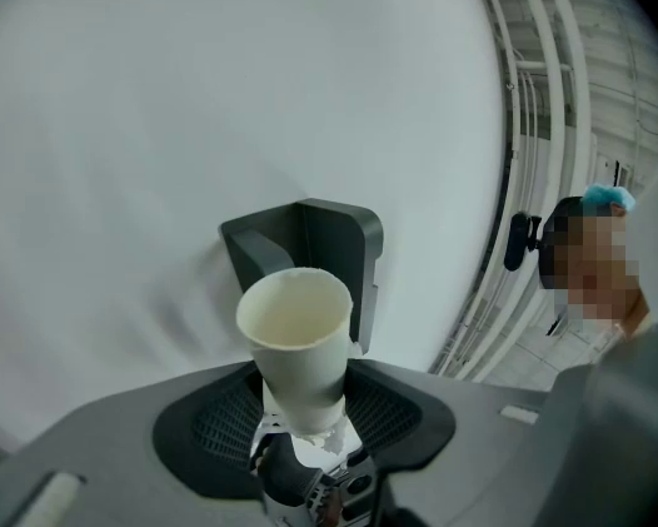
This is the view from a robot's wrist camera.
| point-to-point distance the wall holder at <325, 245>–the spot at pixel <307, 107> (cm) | 14.8 |
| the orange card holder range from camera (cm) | not visible |
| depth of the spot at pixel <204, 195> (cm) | 13.8 |
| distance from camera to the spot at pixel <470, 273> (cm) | 119.7 |
